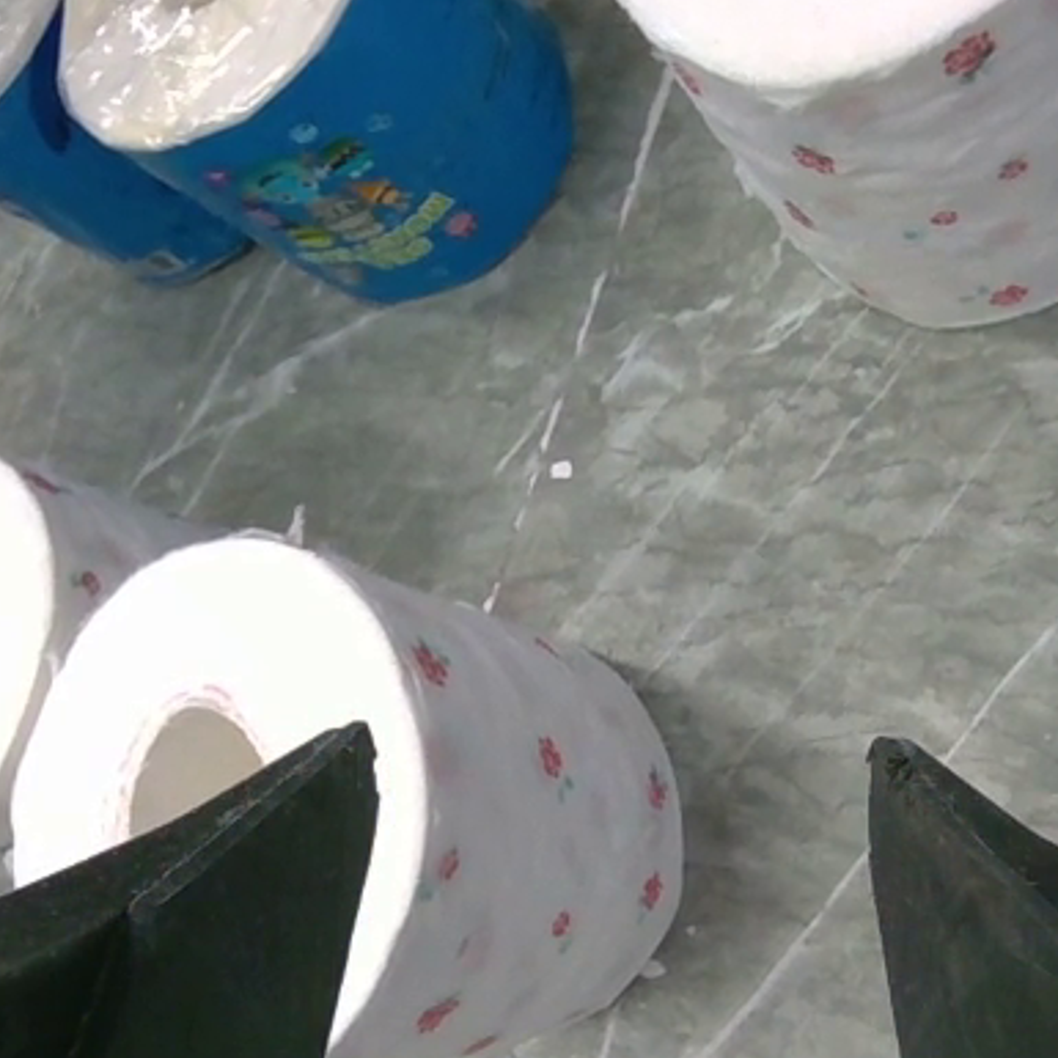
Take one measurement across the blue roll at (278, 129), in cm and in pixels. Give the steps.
True size ≈ 13.4 cm
Endpoints: (89, 129), (570, 129)
Apparent size = 570 − 89 = 481 px
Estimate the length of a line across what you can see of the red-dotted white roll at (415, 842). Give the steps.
True size ≈ 15.2 cm
Endpoints: (88, 623), (624, 983)
Apparent size = √((624 − 88)² + (983 − 623)²) = 646 px
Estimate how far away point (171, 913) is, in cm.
9.0
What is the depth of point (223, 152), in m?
0.303
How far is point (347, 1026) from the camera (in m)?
0.211
